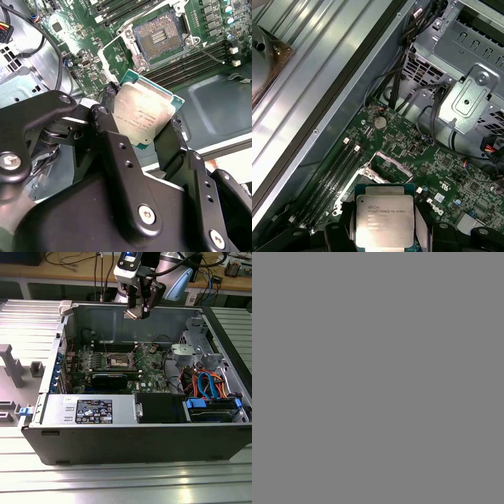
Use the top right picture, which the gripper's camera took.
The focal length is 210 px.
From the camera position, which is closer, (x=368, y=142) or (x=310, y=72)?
(x=368, y=142)

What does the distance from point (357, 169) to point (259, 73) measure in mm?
226

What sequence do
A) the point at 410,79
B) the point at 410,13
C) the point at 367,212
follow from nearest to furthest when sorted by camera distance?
the point at 367,212
the point at 410,13
the point at 410,79

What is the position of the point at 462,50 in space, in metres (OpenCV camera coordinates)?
(0.107, -0.096, 0.268)

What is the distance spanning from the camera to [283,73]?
0.373m

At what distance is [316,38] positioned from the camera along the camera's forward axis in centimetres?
38.0

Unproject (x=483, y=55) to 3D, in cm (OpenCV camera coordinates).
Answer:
(13.4, -8.9, 26.7)

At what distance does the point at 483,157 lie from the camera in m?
0.348

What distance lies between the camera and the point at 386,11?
201mm

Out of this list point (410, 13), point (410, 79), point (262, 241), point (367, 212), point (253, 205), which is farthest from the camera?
point (410, 79)

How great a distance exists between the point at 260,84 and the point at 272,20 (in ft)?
0.426

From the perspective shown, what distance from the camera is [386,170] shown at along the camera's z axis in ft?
1.095

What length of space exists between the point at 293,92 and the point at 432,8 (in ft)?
0.862

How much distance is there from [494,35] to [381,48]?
0.166m

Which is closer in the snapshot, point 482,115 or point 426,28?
point 426,28

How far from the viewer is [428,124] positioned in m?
0.352

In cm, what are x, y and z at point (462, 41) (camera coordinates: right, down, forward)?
(10.8, -10.8, 26.9)

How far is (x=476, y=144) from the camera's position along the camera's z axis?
35.1 cm

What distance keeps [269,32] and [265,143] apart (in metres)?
0.206

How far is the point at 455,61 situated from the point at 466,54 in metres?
0.017

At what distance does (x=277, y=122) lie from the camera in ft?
1.201

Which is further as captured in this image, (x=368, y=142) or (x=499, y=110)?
(x=368, y=142)

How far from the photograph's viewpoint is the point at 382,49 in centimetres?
21.5
